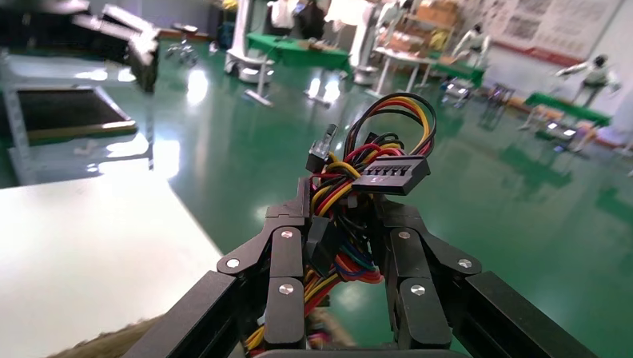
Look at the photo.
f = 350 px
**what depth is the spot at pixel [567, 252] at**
265.2cm.

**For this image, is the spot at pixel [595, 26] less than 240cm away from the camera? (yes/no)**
no

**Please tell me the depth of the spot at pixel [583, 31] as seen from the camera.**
579.8cm from the camera.

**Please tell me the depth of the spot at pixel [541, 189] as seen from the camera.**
Looks like 362.3cm.

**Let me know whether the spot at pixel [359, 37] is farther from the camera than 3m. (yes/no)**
yes

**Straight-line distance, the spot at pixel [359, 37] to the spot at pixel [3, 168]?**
They're about 493.5cm apart.

